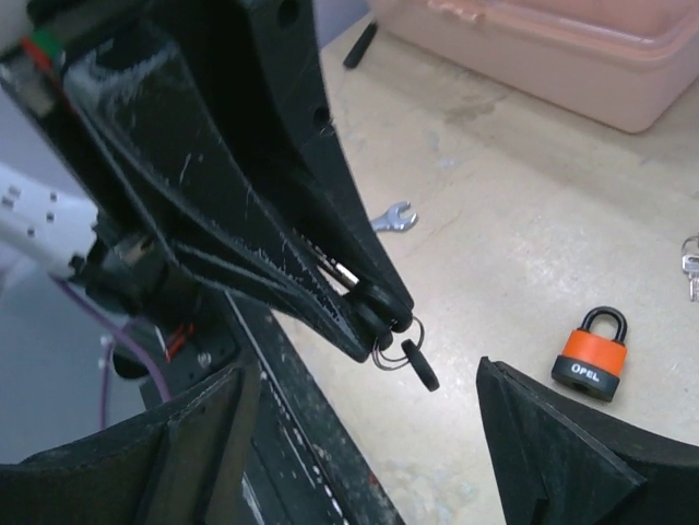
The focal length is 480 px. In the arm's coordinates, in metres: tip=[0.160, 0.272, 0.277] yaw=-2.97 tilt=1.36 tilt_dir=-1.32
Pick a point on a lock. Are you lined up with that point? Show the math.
Lock: at (589, 363)
Going straight down, the gripper lands at: (488, 466)
Error right in the image ≈ 0.085 m
Error up in the image ≈ 0.064 m
Image right, in the arm's axes = (cos(yaw), sin(yaw)) = (cos(-2.97), sin(-2.97)) = (-0.985, -0.171)
Image up, in the arm's axes = (-sin(yaw), cos(yaw)) = (0.171, -0.985)
Move = error right × image right + error up × image up = 0.085 × (-0.985, -0.171) + 0.064 × (0.171, -0.985) = (-0.073, -0.078) m
Target = tip + move = (0.160, 0.272) + (-0.073, -0.078) = (0.087, 0.194) m
Distance to move = √((-0.073)² + (-0.078)²) = 0.107 m
Lined up (within 0.02 m)? 0.107 ≥ 0.02, so no
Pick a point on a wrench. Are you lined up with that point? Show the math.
Wrench: at (390, 221)
Going straight down, the gripper lands at: (488, 466)
Error right in the image ≈ -0.073 m
Error up in the image ≈ 0.244 m
Image right, in the arm's axes = (cos(yaw), sin(yaw)) = (cos(-2.97), sin(-2.97)) = (-0.985, -0.171)
Image up, in the arm's axes = (-sin(yaw), cos(yaw)) = (0.171, -0.985)
Move = error right × image right + error up × image up = -0.073 × (-0.985, -0.171) + 0.244 × (0.171, -0.985) = (0.114, -0.228) m
Target = tip + move = (0.160, 0.272) + (0.114, -0.228) = (0.274, 0.044) m
Distance to move = √(0.114² + (-0.228)²) = 0.255 m
Lined up (within 0.02 m)? 0.255 ≥ 0.02, so no
